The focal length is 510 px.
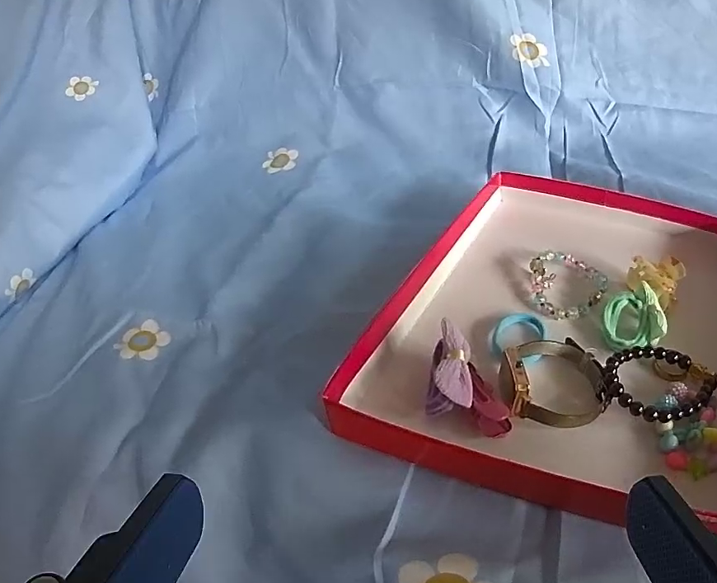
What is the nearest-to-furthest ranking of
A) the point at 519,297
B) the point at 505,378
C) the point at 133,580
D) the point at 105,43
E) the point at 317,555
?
the point at 133,580 < the point at 317,555 < the point at 505,378 < the point at 519,297 < the point at 105,43

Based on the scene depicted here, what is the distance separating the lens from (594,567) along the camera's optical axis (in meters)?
0.167

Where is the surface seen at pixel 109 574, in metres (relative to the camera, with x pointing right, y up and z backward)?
(-0.042, -0.044, -0.066)

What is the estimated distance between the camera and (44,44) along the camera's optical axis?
60.0 cm

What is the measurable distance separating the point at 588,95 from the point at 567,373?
39.9 centimetres

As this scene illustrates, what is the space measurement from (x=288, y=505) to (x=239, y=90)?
58.4 centimetres

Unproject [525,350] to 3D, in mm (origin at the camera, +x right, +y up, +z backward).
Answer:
(91, -32, -265)

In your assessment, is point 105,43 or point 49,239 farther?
point 105,43

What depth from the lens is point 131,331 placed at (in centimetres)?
40.3

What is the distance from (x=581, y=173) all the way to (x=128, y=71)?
2.159 ft

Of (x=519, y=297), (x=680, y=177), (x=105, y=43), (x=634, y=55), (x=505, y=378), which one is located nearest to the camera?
(x=505, y=378)

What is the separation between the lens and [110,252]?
53.5 centimetres

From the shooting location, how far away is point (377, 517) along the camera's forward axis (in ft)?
0.703

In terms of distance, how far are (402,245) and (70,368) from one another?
300mm

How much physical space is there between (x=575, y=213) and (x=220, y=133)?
1.614 ft

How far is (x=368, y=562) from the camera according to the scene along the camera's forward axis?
199 millimetres

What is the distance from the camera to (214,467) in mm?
269

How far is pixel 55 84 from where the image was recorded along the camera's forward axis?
610 millimetres

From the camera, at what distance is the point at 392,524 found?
0.208 metres

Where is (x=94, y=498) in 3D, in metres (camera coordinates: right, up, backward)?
(-0.172, -0.125, -0.272)

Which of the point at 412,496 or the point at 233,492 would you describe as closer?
the point at 412,496

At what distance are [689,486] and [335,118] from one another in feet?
1.807

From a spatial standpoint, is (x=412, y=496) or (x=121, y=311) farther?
(x=121, y=311)
